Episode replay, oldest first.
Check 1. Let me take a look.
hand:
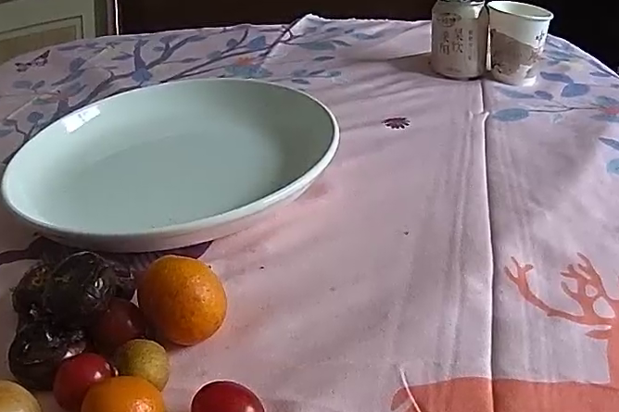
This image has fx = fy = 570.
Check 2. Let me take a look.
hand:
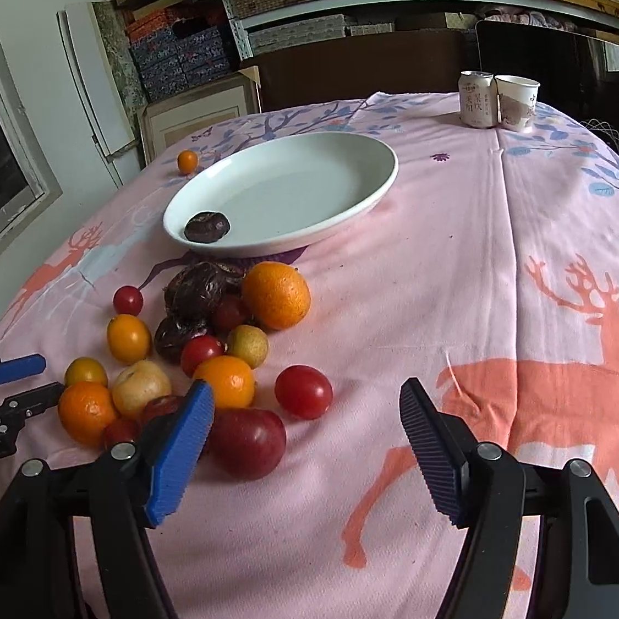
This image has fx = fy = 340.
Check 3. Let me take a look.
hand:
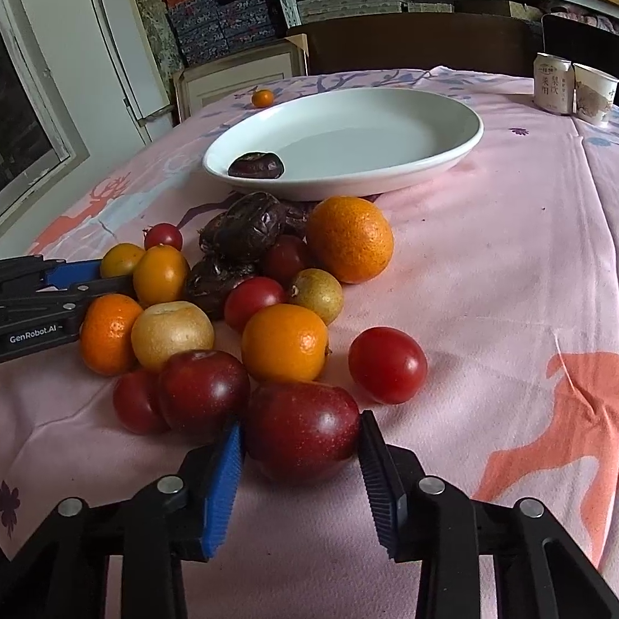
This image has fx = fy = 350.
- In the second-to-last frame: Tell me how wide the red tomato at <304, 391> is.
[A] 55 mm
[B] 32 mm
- B
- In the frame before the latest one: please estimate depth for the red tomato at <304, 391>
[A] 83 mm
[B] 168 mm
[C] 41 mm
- B
